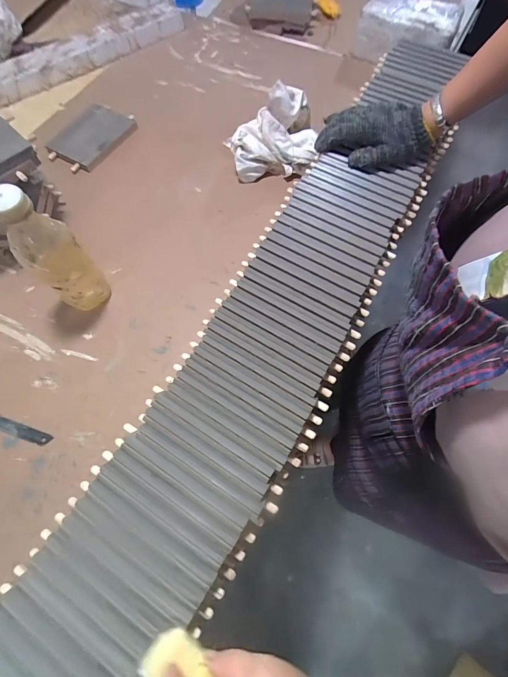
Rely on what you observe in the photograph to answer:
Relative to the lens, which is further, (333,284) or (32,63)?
(32,63)

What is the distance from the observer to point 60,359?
49.0 cm

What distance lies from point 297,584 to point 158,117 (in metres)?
1.466

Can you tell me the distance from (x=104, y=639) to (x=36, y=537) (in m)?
0.174

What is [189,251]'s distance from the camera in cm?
57.0

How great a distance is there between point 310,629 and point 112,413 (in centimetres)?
114.0

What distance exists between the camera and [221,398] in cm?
36.3

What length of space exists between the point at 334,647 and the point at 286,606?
0.193m

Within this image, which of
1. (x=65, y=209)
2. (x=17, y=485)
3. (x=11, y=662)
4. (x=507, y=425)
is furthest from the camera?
(x=65, y=209)

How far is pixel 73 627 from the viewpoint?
28.7 centimetres

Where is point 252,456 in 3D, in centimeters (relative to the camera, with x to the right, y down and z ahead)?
(-0.2, 12.4, 33.5)

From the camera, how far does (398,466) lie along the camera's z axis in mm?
401

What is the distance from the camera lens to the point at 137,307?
1.711 ft

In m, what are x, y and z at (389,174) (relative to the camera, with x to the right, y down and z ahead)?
(0.207, -0.250, 0.486)

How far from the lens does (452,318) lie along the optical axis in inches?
9.30

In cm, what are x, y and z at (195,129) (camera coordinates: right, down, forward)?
(-13.8, -49.2, 74.7)

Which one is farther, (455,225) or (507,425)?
(455,225)

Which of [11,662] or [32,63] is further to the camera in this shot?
[32,63]

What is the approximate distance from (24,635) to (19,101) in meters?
1.005

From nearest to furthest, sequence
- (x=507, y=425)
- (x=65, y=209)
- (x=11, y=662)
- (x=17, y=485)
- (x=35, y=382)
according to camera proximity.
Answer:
(x=507, y=425) < (x=11, y=662) < (x=17, y=485) < (x=35, y=382) < (x=65, y=209)

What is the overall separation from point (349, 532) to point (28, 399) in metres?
1.147

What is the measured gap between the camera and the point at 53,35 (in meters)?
0.918

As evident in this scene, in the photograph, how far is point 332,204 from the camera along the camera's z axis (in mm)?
470
